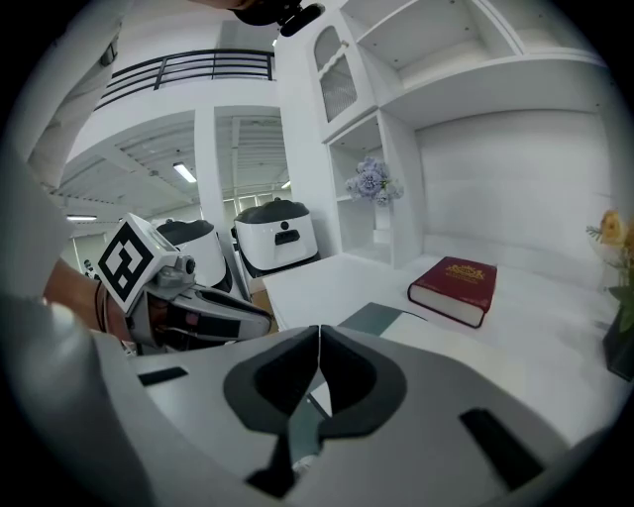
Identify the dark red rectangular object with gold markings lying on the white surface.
It is a thick hardcover book.

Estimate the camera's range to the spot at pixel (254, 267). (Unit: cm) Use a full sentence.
As far as I can tell, the spot at pixel (254, 267) is 90.1 centimeters from the camera.

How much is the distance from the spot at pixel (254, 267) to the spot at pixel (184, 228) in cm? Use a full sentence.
distance from the spot at pixel (254, 267) to the spot at pixel (184, 228) is roughly 47.7 centimeters

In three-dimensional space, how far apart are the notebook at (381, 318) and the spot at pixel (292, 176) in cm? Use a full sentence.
The estimated distance from the spot at pixel (292, 176) to the notebook at (381, 318) is 167.5 centimeters.

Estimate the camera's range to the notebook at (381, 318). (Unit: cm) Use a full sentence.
The scene depth at the notebook at (381, 318) is 26.3 centimeters.

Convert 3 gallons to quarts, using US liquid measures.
12 quarts

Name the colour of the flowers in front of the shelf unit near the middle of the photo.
The flowers are pale purple.

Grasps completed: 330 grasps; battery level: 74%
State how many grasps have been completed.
330 grasps

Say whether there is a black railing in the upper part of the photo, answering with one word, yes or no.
Yes

